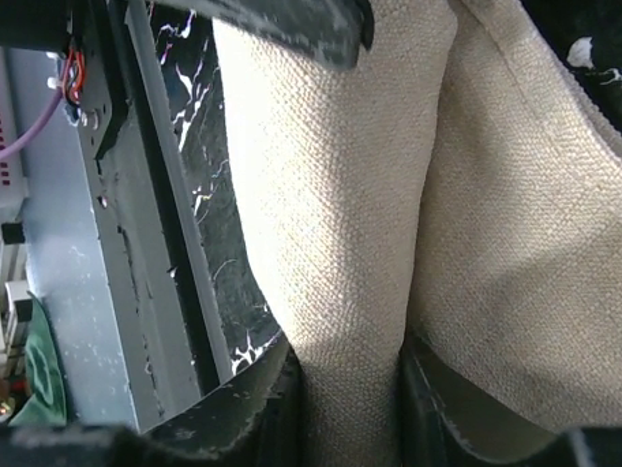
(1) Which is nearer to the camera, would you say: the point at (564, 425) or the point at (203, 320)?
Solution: the point at (564, 425)
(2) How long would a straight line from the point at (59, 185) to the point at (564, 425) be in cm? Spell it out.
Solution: fifty-two centimetres
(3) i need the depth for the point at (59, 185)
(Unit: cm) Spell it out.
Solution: fifty-three centimetres
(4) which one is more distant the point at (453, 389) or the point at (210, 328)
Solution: the point at (210, 328)
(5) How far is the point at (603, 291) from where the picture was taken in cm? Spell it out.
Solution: ten centimetres
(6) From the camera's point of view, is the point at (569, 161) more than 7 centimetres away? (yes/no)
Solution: yes
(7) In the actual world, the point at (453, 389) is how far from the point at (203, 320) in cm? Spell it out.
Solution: twenty centimetres
